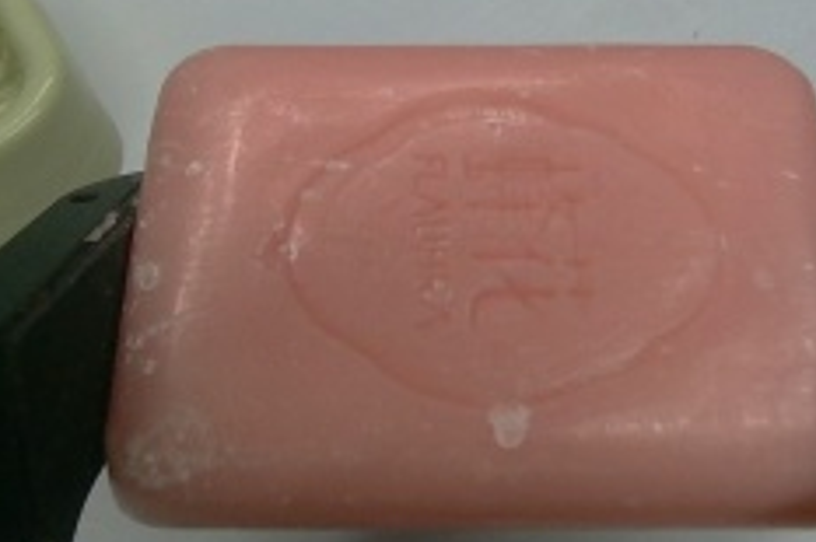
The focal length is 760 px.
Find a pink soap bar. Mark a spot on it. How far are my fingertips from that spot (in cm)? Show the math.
Where the fingertips would meet: at (460, 222), depth: about 11.4 cm
Pink soap bar: at (495, 309), depth: about 7.1 cm
Ahead = object depth - fingertip depth = 7.1 - 11.4 = -4.3 cm
Right of the fingertips: about 0.0 cm
Down from the fingertips: about 0.5 cm
Total distance = sqrt(ahead^2 + right^2 + down^2) = sqrt((-4.3)^2 + 0.0^2 + 0.5^2) = 4.3 cm
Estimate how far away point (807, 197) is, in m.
0.076
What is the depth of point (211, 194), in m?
0.077
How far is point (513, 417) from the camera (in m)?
0.068
